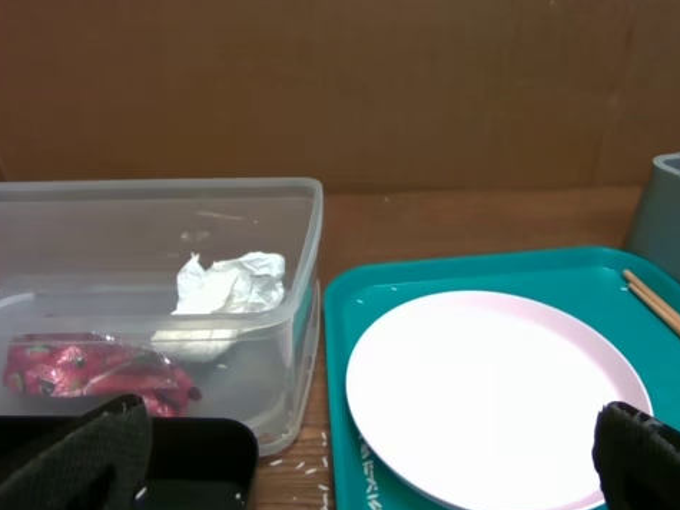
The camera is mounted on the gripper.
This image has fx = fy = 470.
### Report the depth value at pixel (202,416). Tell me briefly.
26.3 centimetres.

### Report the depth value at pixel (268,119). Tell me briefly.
58.2 centimetres.

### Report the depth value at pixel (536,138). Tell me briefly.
57.0 centimetres.

